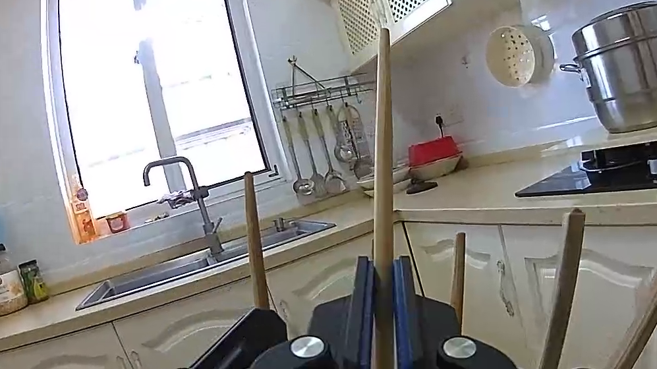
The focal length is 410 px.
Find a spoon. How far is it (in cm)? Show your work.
Position in the image: (317, 179)
Edge pixels: (304, 120), (320, 196)
Size in pixels = √((320 - 304)² + (196 - 120)²) = 78 px
Physical size ≈ 30.8 cm
Distance = focal length · physical size / size in pixels = 410 · 30.8 / 78 = 161.9 cm
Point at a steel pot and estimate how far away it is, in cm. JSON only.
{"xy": [636, 63], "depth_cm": 63.6}
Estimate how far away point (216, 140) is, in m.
1.545
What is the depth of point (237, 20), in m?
1.563
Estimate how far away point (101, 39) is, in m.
1.327
